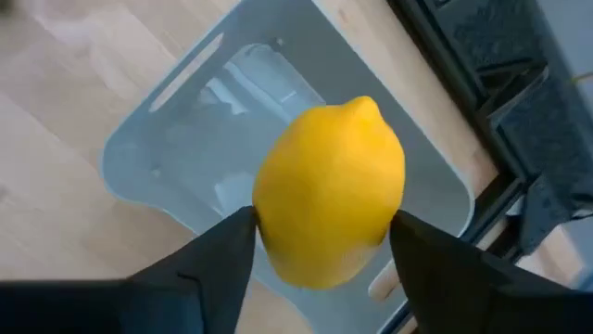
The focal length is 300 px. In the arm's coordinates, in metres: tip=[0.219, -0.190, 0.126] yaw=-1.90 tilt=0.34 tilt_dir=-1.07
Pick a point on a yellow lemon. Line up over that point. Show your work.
Yellow lemon: at (330, 189)
Where the gripper would land: (327, 219)
Error right in the image ≈ -0.006 m
Error up in the image ≈ 0.014 m
Image right, in the arm's axes = (cos(yaw), sin(yaw)) = (cos(-1.90), sin(-1.90)) = (-0.323, -0.946)
Image up, in the arm's axes = (-sin(yaw), cos(yaw)) = (0.946, -0.323)
Move = error right × image right + error up × image up = -0.006 × (-0.323, -0.946) + 0.014 × (0.946, -0.323) = (0.015, 0.001) m
Goal = tip + move = (0.219, -0.190) + (0.015, 0.001) = (0.234, -0.189) m
Distance to move = √(0.015² + 0.001²) = 0.015 m
Lined up to begin with (within 0.02 m)? 0.015 < 0.02, so yes
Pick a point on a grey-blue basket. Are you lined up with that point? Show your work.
Grey-blue basket: at (213, 139)
Where the gripper would land: (327, 219)
Error right in the image ≈ -0.045 m
Error up in the image ≈ 0.027 m
Image right, in the arm's axes = (cos(yaw), sin(yaw)) = (cos(-1.90), sin(-1.90)) = (-0.323, -0.946)
Image up, in the arm's axes = (-sin(yaw), cos(yaw)) = (0.946, -0.323)
Move = error right × image right + error up × image up = -0.045 × (-0.323, -0.946) + 0.027 × (0.946, -0.323) = (0.040, 0.034) m
Goal = tip + move = (0.219, -0.190) + (0.040, 0.034) = (0.259, -0.156) m
Distance to move = √(0.040² + 0.034²) = 0.052 m
Lined up (within 0.02 m)? 0.052 ≥ 0.02, so no
